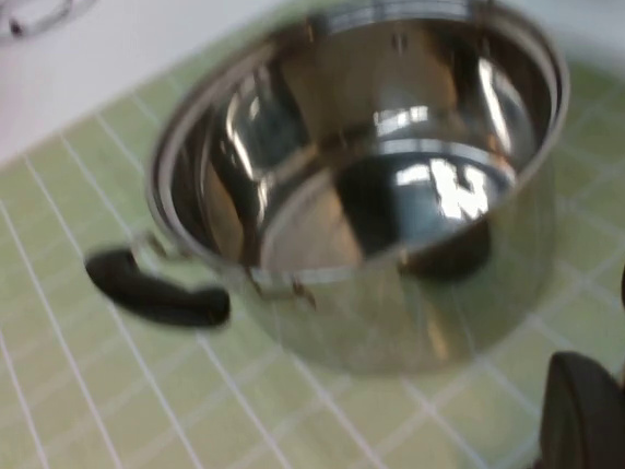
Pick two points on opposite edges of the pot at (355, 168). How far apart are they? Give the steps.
True size ≈ 24.4 cm
Opposite edges: (246, 49), (455, 358)
Size in the image = √((455 - 246)² + (358 - 49)²) = 373 px
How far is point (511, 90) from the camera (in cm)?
42.9
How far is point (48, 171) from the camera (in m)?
0.61
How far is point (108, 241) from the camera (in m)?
0.53
